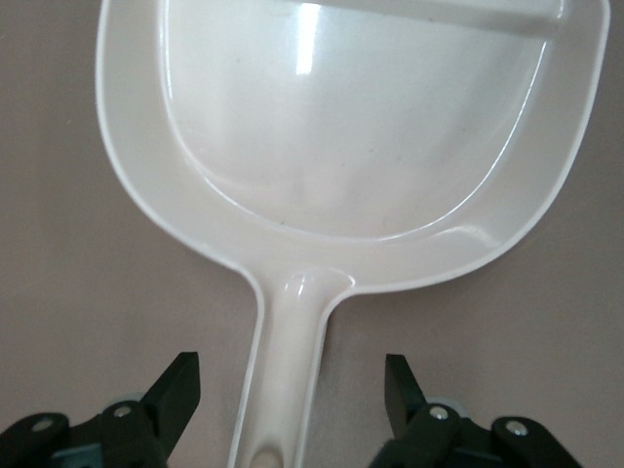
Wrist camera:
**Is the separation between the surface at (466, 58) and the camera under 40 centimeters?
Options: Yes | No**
Yes

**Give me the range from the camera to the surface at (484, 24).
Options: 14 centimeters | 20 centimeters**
20 centimeters

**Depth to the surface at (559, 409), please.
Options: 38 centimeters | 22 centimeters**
22 centimeters

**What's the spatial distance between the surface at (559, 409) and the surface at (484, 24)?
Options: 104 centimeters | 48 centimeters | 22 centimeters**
22 centimeters

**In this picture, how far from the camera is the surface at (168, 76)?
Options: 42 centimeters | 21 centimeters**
21 centimeters

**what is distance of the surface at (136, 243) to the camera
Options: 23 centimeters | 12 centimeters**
23 centimeters

